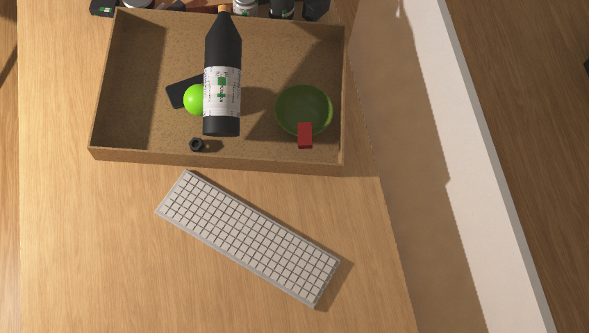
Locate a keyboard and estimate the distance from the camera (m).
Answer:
(249, 238), 1.331 m

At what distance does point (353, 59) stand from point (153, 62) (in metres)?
0.98

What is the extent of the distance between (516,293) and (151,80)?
3.317 feet

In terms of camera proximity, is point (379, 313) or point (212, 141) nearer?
point (379, 313)

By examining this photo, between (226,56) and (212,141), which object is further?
(212,141)

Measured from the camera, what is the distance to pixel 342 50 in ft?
4.93

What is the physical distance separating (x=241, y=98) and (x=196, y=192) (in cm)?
28.1

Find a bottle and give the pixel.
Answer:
[222, 77]

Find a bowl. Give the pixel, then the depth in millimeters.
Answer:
[303, 108], 1476 millimeters

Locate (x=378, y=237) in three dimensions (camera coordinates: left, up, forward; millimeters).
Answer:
(-200, -170, 1367)

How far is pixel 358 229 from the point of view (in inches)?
53.99

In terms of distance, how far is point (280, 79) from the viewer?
1.51 metres

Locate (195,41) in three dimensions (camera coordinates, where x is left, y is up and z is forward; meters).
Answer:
(0.266, 0.336, 1.537)

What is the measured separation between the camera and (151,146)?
141.8cm

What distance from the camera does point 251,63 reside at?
4.992 ft

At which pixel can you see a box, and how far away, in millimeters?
[314,9], 1522 millimeters

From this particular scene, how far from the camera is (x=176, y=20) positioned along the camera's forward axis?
151.2cm

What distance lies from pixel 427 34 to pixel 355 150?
0.35 meters

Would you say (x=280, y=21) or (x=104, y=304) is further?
(x=280, y=21)

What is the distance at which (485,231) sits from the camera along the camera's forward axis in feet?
4.28

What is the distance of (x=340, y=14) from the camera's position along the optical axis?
2.46m
